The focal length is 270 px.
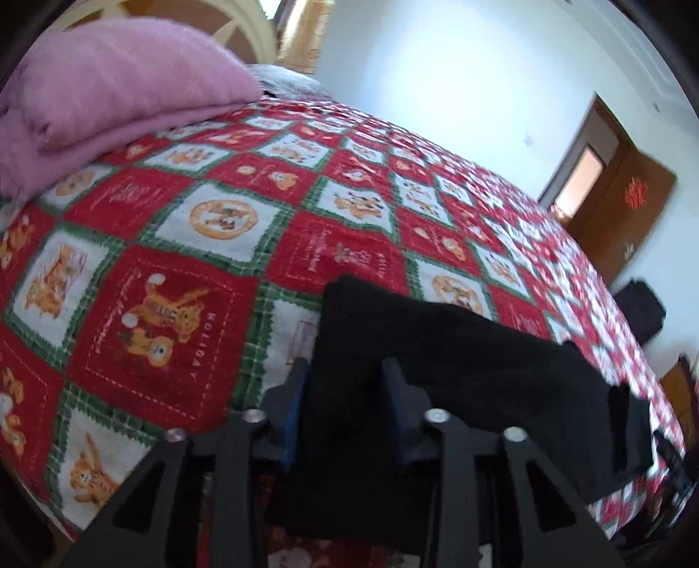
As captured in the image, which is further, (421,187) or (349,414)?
(421,187)

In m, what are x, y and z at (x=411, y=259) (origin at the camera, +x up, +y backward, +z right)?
(0.033, -0.222, 0.059)

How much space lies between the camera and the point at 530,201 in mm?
1127

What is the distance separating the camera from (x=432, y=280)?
211 millimetres

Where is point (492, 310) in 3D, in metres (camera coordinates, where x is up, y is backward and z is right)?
(-0.011, -0.214, 0.136)

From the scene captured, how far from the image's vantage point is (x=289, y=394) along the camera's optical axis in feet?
0.301

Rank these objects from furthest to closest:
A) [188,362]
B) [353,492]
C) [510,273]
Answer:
[510,273] → [188,362] → [353,492]

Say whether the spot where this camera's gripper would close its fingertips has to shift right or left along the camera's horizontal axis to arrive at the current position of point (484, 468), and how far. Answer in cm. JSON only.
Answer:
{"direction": "right", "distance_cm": 4.5}

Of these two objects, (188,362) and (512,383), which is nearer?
(188,362)

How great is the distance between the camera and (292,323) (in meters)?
0.140

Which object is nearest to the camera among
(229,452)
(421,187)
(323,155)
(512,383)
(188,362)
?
(229,452)

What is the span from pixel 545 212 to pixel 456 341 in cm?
152.7

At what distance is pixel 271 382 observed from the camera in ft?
0.388

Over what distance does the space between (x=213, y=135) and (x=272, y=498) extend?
39.9 cm

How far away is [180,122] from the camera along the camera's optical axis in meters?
0.287

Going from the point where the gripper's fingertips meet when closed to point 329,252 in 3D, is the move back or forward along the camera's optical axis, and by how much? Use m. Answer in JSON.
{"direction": "forward", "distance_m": 0.058}

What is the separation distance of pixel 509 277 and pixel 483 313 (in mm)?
118

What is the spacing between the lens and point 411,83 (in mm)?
1609

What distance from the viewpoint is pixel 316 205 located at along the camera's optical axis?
231 mm

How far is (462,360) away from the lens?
0.471 feet

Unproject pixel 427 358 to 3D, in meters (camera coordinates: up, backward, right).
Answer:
(-0.033, -0.140, 0.047)

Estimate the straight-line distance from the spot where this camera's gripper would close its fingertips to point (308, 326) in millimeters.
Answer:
29

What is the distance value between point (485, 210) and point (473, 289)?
33.9 cm

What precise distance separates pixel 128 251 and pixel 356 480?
7.15 inches

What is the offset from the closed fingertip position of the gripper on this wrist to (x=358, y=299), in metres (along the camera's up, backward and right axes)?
(0.034, -0.014, 0.009)

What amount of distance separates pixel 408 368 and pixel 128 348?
145 mm

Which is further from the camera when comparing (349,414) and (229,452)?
(349,414)
